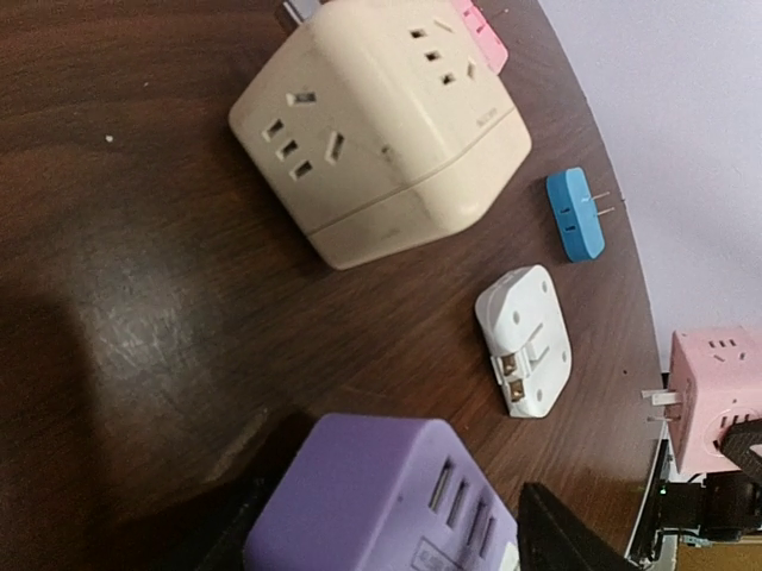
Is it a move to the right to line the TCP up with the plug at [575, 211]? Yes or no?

Yes

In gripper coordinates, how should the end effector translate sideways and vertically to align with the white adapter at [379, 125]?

Left 0.4 centimetres, then up 8.7 centimetres

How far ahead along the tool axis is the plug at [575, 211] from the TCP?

18.3 centimetres

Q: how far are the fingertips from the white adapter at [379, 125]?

8.9 centimetres

